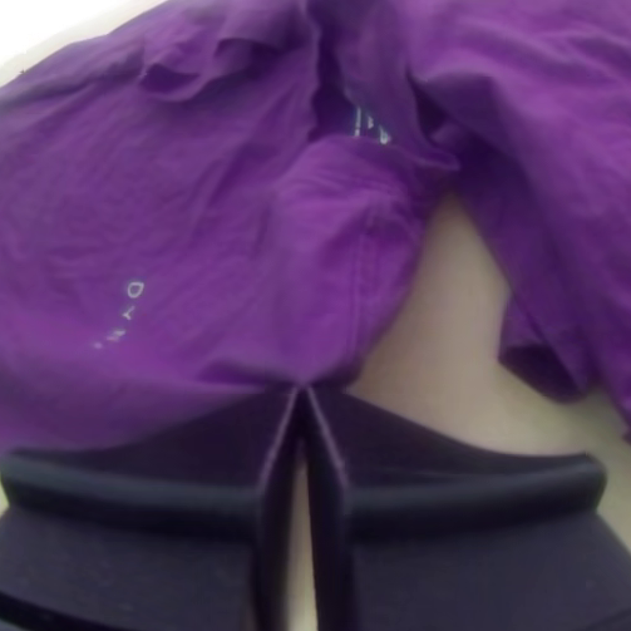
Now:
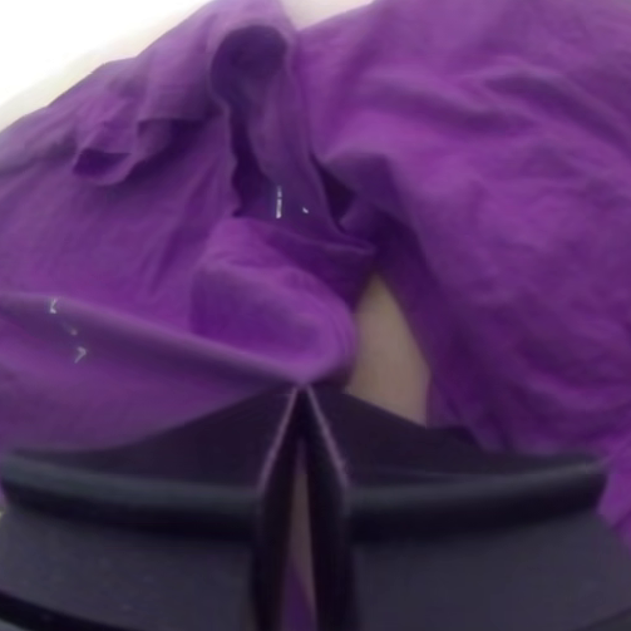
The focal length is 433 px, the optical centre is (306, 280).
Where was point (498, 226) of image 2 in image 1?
[588, 152]
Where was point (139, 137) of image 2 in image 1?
[216, 57]
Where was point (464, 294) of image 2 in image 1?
[560, 205]
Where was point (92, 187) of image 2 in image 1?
[155, 105]
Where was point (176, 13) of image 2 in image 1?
out of view
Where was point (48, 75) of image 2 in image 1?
[109, 8]
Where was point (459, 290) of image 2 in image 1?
[556, 201]
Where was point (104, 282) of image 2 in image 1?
[159, 194]
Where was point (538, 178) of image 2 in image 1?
[619, 123]
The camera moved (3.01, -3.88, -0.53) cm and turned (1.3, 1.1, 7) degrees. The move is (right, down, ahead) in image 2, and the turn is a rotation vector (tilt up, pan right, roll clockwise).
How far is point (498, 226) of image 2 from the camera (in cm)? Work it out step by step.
In image 1: (588, 152)
Lens distortion: too large to triangulate
Depth: about 14.1 cm
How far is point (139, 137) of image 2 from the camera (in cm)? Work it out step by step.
In image 1: (216, 57)
Lens distortion: too large to triangulate
Depth: about 26.2 cm
